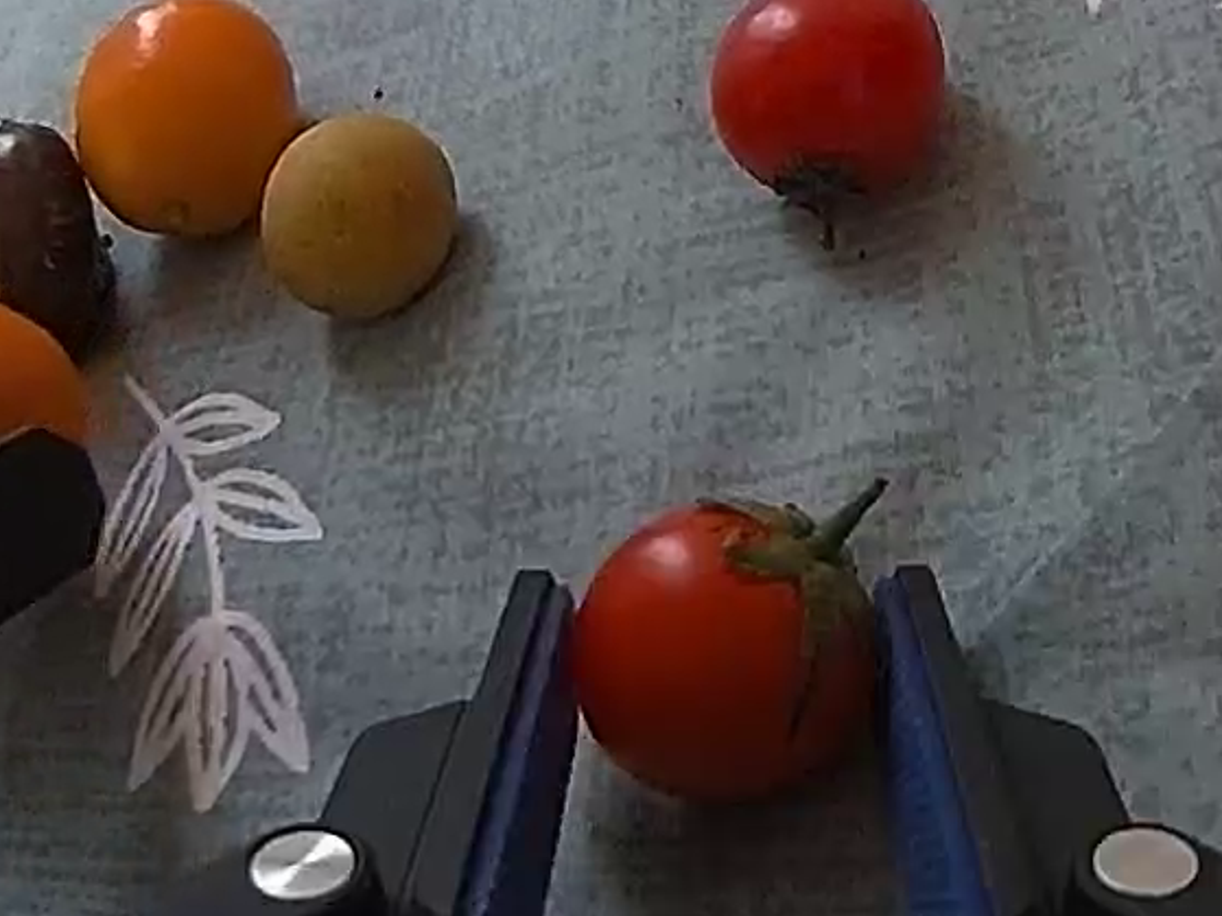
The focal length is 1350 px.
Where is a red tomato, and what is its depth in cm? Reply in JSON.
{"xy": [729, 654], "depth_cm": 10.8}
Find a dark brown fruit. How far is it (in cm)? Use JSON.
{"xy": [12, 230], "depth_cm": 18.7}
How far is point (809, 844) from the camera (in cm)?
11.7
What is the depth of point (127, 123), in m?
0.19
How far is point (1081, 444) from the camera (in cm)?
13.4
